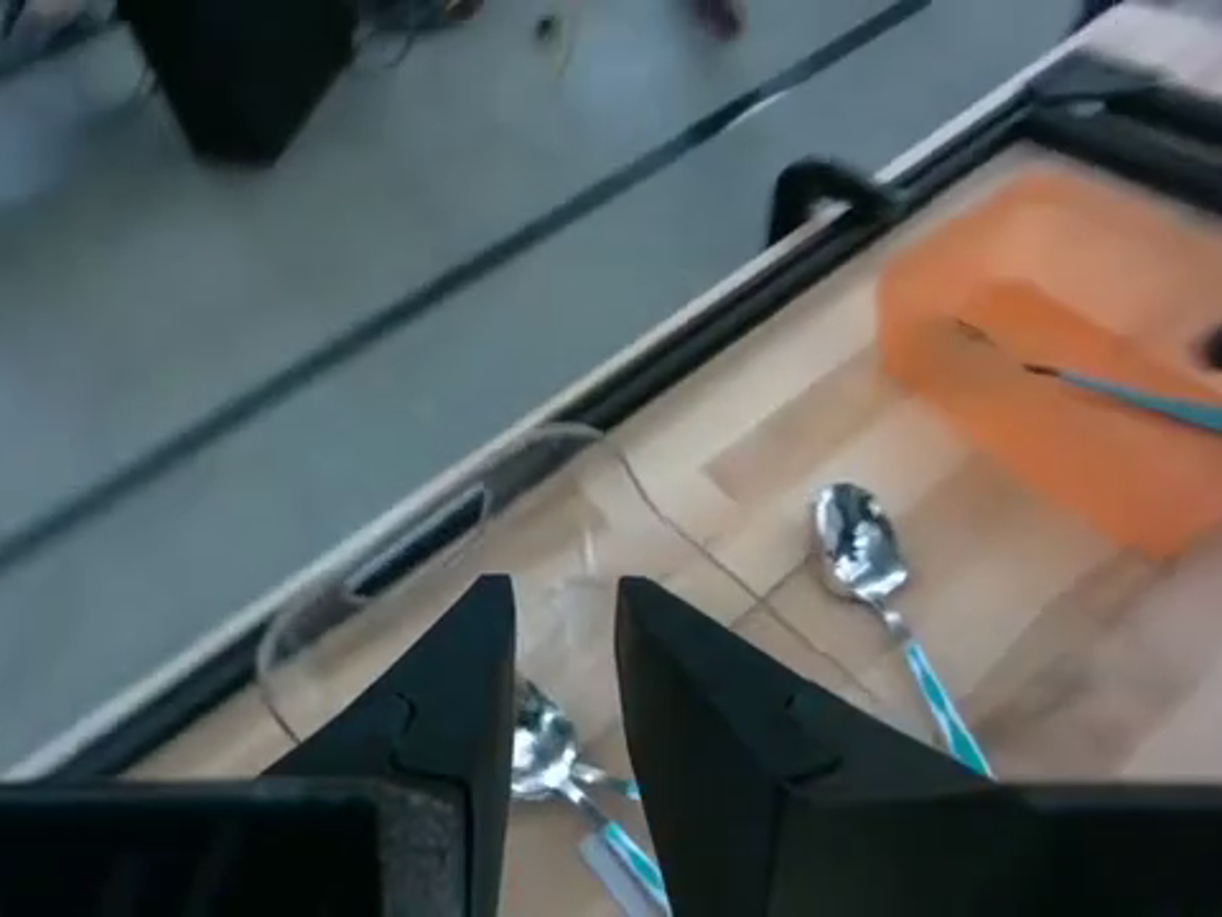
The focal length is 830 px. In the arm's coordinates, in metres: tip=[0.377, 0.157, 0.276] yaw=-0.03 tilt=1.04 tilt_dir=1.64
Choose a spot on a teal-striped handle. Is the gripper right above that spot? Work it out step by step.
Teal-striped handle: at (922, 671)
Going straight down, the gripper lands: below the picture
Gap right in the picture ~ 0.135 m
Gap up in the picture ~ 0.103 m
Picture right, in the arm's axes = (cos(yaw), sin(yaw)) = (cos(-0.03), sin(-0.03)) = (1.000, -0.030)
Picture up, in the arm's axes = (-sin(yaw), cos(yaw)) = (0.030, 1.000)
Move = gap right * picture right + gap up * picture up = 0.135 * (1.000, -0.030) + 0.103 * (0.030, 1.000) = (0.138, 0.099) m
Goal = tip + move = (0.377, 0.157) + (0.138, 0.099) = (0.515, 0.256) m
Length of the move = sqrt(0.138**2 + 0.099**2) = 0.170 m
Lined up (within 0.02 m)? 0.170 >= 0.02, so no
